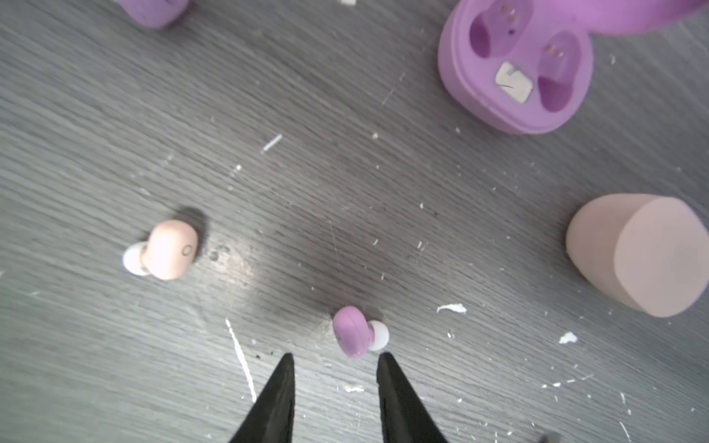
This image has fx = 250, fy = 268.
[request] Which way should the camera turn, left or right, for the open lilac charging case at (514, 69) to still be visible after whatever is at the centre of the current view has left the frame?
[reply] right
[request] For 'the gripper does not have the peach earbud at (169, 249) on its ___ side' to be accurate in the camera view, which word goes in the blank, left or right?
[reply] right
